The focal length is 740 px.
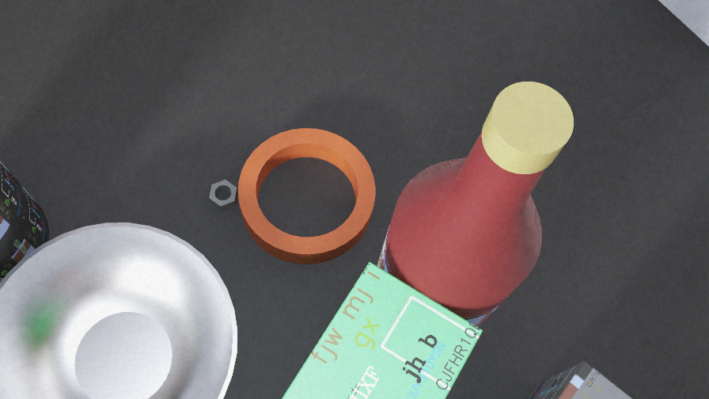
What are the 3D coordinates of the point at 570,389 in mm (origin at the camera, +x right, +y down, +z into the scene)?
(127, 111, 436)

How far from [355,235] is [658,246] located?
0.787ft

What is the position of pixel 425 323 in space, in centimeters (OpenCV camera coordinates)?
(3.5, 6.1, 36.8)

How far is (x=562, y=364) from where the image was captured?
54.0 cm

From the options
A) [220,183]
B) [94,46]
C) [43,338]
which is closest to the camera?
[43,338]

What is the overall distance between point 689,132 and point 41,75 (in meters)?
0.536

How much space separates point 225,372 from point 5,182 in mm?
184

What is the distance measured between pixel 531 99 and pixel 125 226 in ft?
1.059

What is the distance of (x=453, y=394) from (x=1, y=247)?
0.320 m

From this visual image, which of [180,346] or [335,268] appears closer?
[180,346]

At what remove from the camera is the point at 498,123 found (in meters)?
0.267

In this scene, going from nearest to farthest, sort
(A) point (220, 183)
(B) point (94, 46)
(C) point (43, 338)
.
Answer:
(C) point (43, 338) → (A) point (220, 183) → (B) point (94, 46)

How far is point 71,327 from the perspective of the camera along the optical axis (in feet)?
1.712

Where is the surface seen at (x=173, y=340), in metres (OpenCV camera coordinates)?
(-0.127, 0.100, 0.524)

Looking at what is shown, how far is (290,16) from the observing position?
64.0cm

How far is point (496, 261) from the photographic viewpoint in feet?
1.123

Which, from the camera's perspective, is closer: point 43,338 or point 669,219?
point 43,338

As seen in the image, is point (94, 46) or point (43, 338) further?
point (94, 46)

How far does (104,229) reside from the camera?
503 mm

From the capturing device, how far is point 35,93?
596mm

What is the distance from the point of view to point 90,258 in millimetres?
518

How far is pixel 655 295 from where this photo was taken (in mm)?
565

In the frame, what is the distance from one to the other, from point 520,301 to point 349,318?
0.229 metres
